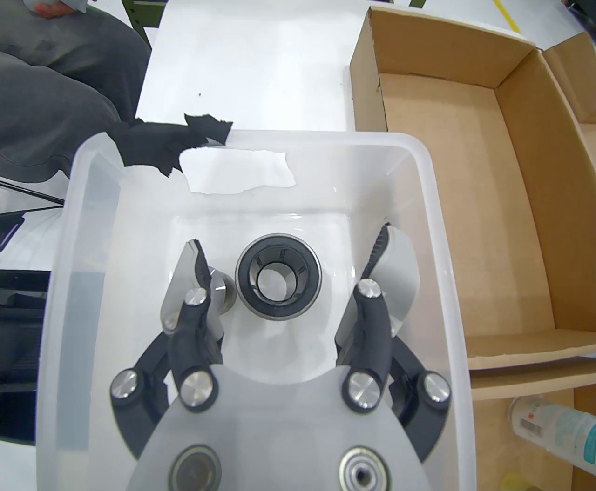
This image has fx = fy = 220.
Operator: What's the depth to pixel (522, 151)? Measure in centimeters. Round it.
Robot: ~24 centimeters.
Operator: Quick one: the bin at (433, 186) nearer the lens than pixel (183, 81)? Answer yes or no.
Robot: Yes.
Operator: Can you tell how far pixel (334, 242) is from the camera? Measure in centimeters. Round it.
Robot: ~21 centimeters.
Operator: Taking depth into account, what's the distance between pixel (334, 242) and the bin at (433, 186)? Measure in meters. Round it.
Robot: ~0.10 meters.
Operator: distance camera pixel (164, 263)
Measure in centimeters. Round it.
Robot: ~20 centimeters.
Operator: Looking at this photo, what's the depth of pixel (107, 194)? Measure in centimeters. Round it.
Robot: ~13 centimeters.
